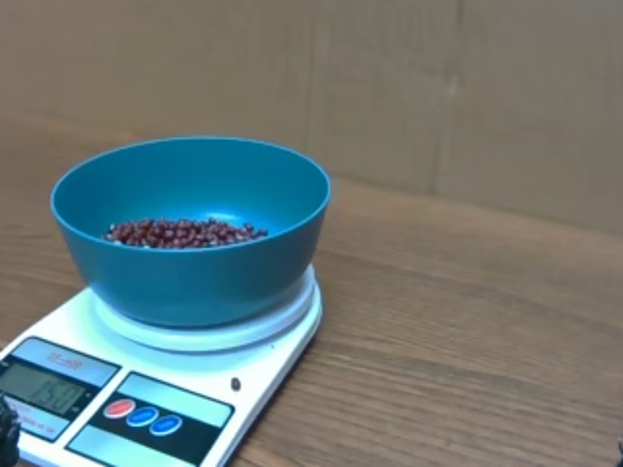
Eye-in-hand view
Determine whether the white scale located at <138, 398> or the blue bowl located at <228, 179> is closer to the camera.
The nearer one is the white scale.

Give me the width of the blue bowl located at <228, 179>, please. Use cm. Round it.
Roughly 14 cm.

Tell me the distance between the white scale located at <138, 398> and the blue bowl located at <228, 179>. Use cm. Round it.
Roughly 18 cm.

